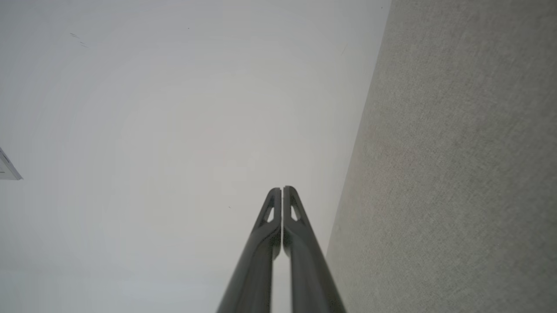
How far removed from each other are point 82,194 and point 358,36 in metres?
0.815

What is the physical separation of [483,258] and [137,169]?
0.664 metres

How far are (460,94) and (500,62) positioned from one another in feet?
0.110

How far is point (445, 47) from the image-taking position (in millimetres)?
179

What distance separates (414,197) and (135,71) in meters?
0.566

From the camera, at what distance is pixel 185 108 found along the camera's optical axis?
0.509 metres

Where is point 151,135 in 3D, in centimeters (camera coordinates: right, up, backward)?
(-31.5, 5.2, -52.8)

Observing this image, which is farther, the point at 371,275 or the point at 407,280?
the point at 371,275

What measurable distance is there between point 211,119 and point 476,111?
484 mm

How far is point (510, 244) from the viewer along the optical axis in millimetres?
123

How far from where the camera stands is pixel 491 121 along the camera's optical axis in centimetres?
13.6

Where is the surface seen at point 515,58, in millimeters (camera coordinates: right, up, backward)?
(141, 59, -122)

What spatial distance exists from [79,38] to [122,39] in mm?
89

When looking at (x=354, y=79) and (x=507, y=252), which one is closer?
(x=507, y=252)

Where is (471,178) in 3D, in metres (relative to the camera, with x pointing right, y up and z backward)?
(0.137, -0.015, -0.151)

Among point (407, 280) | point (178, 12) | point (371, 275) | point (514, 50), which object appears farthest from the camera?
point (178, 12)

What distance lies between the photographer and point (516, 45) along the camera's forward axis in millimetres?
120

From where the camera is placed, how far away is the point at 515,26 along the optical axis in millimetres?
121

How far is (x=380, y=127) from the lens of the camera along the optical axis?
0.298 metres

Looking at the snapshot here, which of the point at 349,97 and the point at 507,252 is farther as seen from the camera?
the point at 349,97

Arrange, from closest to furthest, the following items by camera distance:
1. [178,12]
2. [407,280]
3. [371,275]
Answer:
[407,280] → [371,275] → [178,12]

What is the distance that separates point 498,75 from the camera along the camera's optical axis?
13.2cm

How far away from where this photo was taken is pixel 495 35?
134 mm
